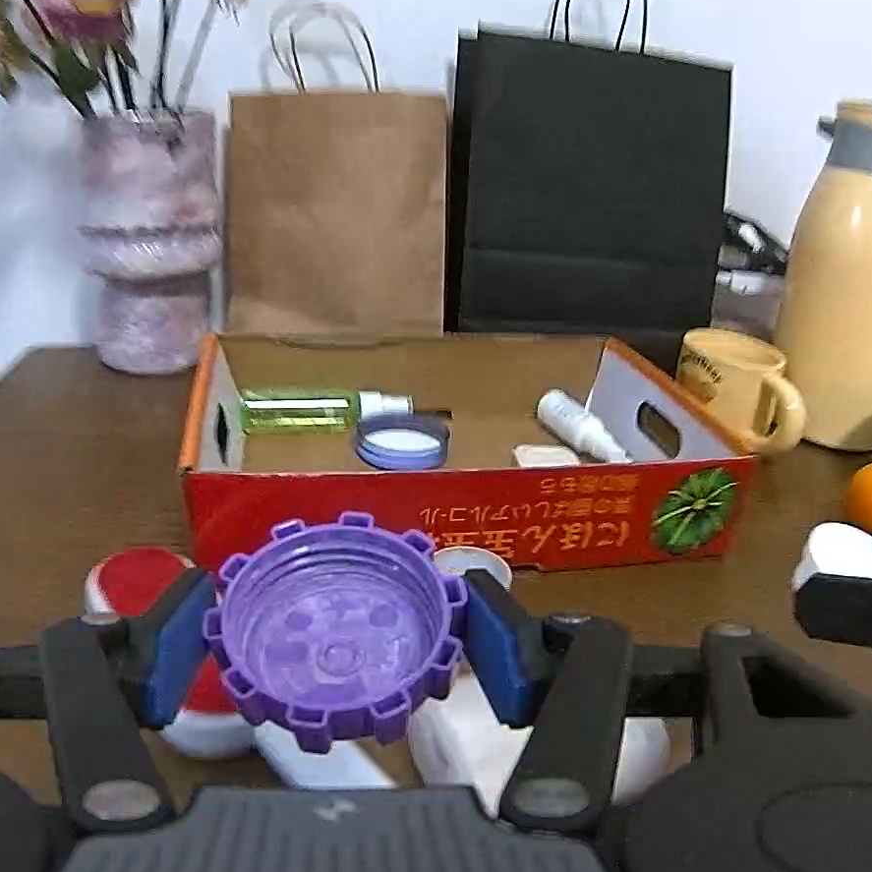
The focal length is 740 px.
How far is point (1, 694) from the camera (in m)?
0.093
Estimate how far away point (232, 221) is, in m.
0.685
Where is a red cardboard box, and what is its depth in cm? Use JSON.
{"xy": [668, 506], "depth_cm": 38.7}
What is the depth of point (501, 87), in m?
0.580
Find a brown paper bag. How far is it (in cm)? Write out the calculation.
Location: (335, 183)
Endpoints: (227, 166), (446, 172)
Apparent size = sqrt((446 - 227)**2 + (172 - 166)**2) = 219 px
Real size ~ 20.6 cm
Distance = focal length * real size / apparent size = 740 * 20.6 / 219 = 69.6 cm
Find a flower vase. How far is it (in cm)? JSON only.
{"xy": [149, 218], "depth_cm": 59.9}
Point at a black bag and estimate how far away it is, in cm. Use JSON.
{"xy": [587, 156], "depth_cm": 59.7}
